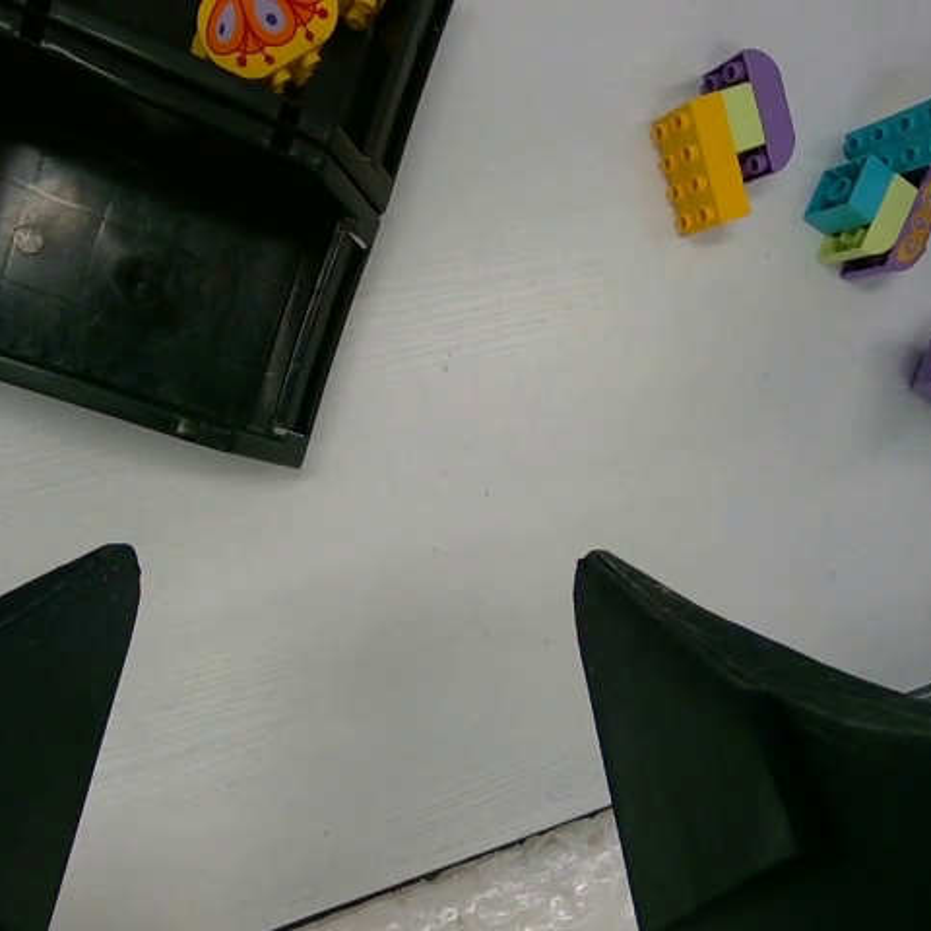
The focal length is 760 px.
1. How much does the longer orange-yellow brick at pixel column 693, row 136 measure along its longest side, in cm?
~6.1 centimeters
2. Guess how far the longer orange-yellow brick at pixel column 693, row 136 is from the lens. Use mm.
~378 millimeters
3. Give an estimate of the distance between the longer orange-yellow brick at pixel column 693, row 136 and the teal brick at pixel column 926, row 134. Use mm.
~128 millimeters
